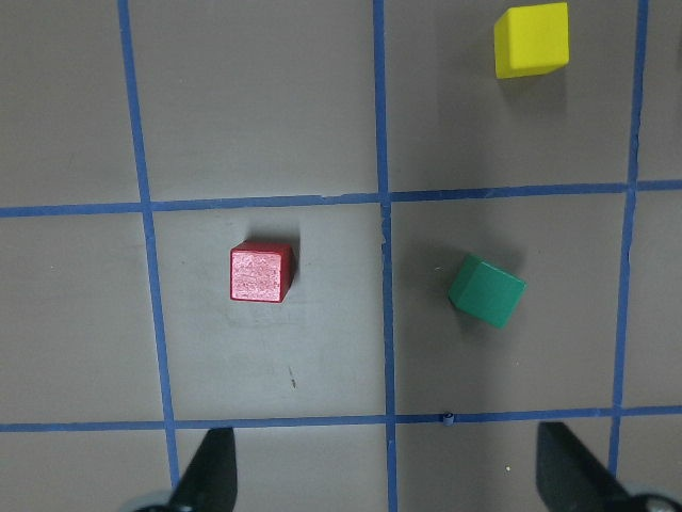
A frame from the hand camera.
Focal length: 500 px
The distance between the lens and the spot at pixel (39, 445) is 22.9 in.
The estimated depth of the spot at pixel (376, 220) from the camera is 19.8 in.
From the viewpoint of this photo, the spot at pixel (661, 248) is 19.9 in away.
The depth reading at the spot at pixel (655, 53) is 18.0 in.
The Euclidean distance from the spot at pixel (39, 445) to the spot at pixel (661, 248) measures 28.4 in.
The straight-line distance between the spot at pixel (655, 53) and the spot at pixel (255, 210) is 16.0 in.
